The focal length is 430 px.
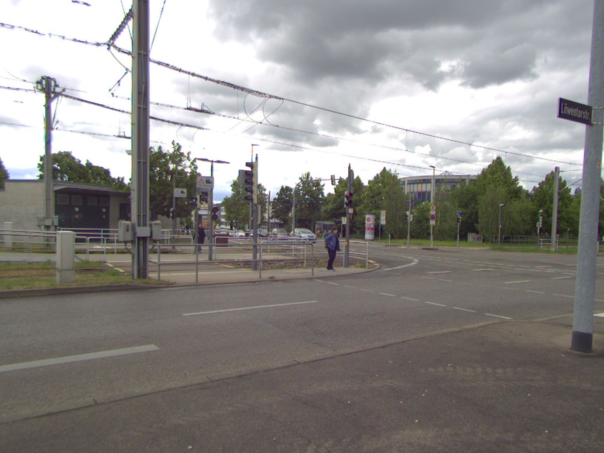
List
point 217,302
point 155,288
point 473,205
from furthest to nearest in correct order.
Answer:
point 473,205 → point 155,288 → point 217,302

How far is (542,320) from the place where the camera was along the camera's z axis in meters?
7.25

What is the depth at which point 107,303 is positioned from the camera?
7.78 metres

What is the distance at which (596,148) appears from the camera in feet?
17.3

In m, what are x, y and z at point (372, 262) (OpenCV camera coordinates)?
(2.88, 1.46, 17.98)

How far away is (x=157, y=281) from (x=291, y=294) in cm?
347

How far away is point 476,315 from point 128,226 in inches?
325

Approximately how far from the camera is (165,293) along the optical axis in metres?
9.02

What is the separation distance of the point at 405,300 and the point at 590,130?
193 inches

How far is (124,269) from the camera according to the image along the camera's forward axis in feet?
42.4

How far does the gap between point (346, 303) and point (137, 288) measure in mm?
4779

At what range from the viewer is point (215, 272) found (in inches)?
503

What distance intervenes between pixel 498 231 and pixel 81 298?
5742cm

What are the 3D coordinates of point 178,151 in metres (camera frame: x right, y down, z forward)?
(-9.64, -5.59, 32.91)

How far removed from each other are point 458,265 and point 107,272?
13.8 meters

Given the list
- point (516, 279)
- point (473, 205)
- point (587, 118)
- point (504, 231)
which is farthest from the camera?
point (504, 231)

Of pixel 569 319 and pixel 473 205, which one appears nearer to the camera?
pixel 569 319

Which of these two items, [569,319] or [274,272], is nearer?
[569,319]

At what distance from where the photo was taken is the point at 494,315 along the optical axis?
7.84 metres

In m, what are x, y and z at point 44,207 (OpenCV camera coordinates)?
(-13.31, -0.96, 21.42)

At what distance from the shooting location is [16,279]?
9333mm

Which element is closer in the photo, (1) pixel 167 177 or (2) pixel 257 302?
(2) pixel 257 302

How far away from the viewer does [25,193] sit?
26010mm
